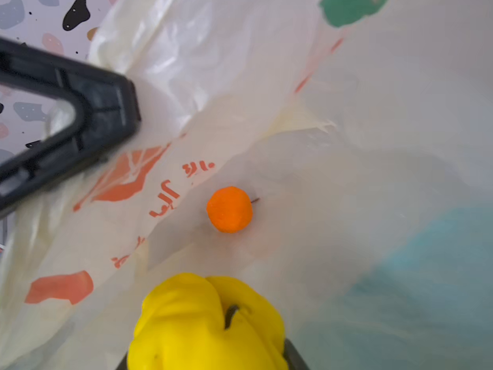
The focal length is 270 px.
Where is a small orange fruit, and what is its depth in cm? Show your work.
Location: (230, 209)
Endpoints: (209, 217), (251, 202)
Size in the image = √((251 - 209)² + (217 - 202)²) = 45 px
Real size ≈ 5.1 cm
Distance from the camera = focal length · real size / size in the image = 270 · 5.1 / 45 = 30.6 cm
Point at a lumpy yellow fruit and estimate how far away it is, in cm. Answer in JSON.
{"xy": [207, 357], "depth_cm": 7.5}
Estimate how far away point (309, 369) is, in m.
0.076
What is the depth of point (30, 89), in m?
0.065
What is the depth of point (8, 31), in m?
0.374
